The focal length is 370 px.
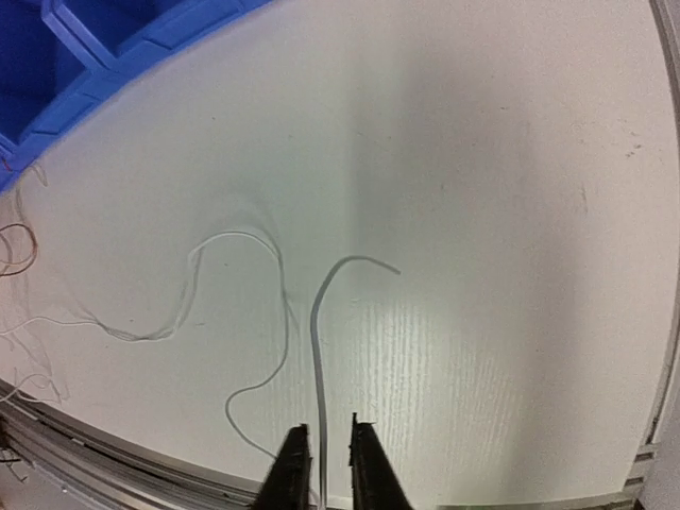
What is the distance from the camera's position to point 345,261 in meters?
0.247

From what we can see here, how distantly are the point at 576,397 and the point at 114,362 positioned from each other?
0.410 m

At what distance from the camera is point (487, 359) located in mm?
230

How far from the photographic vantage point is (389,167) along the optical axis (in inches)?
9.22

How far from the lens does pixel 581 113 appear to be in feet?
0.652

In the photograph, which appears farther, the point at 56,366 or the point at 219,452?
the point at 56,366

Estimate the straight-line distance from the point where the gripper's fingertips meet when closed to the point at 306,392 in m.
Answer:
0.178

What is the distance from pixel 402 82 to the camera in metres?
0.227

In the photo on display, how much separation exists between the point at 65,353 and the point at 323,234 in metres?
0.336

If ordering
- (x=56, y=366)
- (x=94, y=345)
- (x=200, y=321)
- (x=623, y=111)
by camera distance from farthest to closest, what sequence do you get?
(x=56, y=366) > (x=94, y=345) > (x=200, y=321) > (x=623, y=111)

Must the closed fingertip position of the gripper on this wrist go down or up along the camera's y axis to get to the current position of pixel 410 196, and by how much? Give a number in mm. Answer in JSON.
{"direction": "up", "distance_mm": 91}

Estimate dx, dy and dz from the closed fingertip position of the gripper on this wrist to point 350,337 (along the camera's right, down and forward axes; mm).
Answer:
(13, 5, 158)

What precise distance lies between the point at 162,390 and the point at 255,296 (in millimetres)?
142

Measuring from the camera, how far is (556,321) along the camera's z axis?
216mm

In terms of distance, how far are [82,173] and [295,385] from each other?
0.945 feet

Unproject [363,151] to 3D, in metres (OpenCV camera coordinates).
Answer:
(0.021, -0.070, 0.237)

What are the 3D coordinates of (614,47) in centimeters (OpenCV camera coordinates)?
(21.0, -15.6, 18.5)

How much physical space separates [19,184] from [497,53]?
521 mm

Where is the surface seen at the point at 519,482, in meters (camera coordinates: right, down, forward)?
(0.151, 0.184, 0.230)

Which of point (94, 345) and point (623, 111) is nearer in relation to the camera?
point (623, 111)

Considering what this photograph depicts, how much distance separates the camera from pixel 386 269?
0.241m

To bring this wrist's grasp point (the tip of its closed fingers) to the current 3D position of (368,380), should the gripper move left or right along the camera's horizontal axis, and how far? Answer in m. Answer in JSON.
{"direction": "right", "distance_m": 0.026}

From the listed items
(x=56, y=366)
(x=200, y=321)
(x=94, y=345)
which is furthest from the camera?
(x=56, y=366)

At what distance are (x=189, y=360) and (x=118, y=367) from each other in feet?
0.318

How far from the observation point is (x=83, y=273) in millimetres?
309

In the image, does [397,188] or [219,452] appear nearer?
[397,188]

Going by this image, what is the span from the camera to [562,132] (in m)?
0.204
